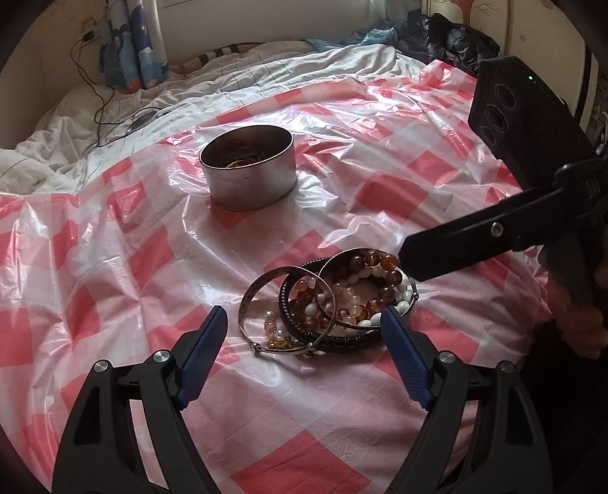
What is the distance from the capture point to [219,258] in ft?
0.60

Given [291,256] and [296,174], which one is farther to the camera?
[296,174]

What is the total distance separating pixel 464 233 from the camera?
0.07 metres

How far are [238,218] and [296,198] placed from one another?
0.196 feet

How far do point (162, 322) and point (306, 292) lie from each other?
4.38 inches

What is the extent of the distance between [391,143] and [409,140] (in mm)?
37

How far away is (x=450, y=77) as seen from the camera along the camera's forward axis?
506 mm

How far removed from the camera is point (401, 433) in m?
0.09

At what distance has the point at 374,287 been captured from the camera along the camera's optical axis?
156mm

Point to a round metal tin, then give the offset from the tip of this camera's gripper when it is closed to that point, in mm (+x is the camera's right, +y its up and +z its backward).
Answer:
[249, 166], offset (-44, 103, -56)

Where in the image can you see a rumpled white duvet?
[75, 125]

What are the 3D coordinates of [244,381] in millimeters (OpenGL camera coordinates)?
(-33, -76, -114)

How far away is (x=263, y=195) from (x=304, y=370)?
15.6cm

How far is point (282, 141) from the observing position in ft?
0.79

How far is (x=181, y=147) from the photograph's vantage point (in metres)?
0.30

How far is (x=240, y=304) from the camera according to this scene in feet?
0.51

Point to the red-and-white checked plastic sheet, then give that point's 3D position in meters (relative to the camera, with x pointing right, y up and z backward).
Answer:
(144, 250), at (-0.156, -0.003, -0.194)

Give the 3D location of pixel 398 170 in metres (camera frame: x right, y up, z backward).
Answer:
(0.109, 0.087, -0.239)

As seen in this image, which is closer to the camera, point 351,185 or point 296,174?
point 351,185
